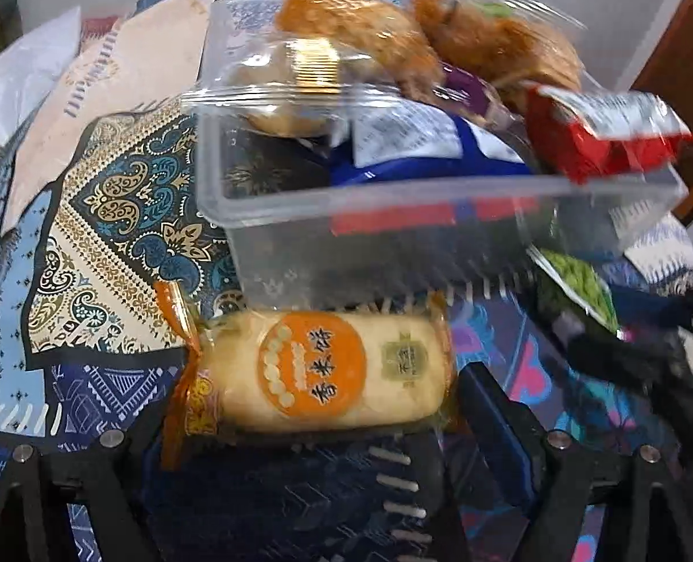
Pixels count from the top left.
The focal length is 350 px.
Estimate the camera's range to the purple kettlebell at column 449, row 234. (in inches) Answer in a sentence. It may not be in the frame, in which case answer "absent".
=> absent
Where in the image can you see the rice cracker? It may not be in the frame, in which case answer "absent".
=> column 320, row 370
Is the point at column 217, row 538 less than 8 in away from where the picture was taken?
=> yep
